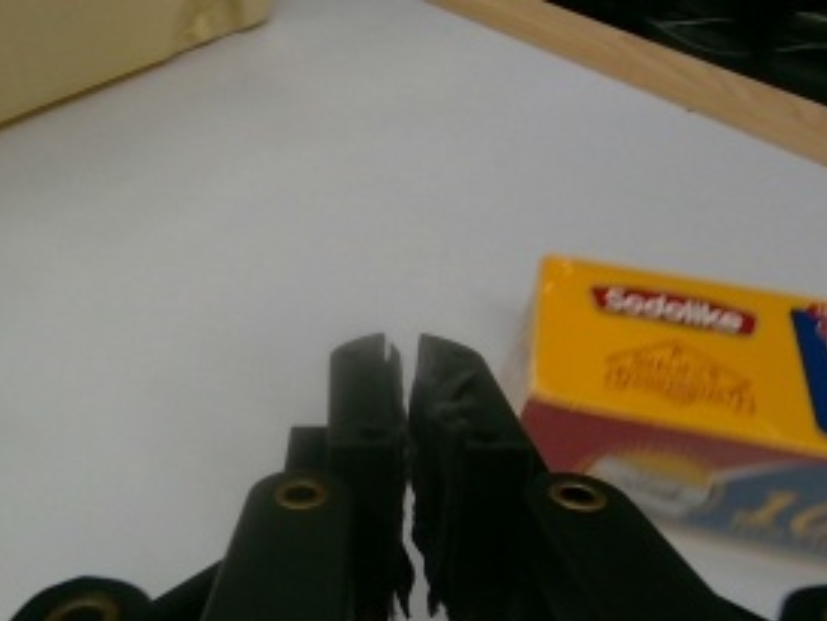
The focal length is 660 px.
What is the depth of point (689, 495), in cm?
17.1
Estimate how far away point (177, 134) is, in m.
0.315
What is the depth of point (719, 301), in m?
0.176
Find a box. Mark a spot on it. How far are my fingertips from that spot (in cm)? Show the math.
Where the fingertips would meet: pixel (387, 401), depth: about 11.2 cm
Box: pixel (770, 410), depth: about 15.5 cm
Forward = object depth - fingertip depth = 15.5 - 11.2 = 4.3 cm
Right of the fingertips: about 9.4 cm
Down from the fingertips: about 0.5 cm
Distance = sqrt(forward^2 + right^2 + down^2) = sqrt(4.3^2 + 9.4^2 + 0.5^2) = 10.3 cm
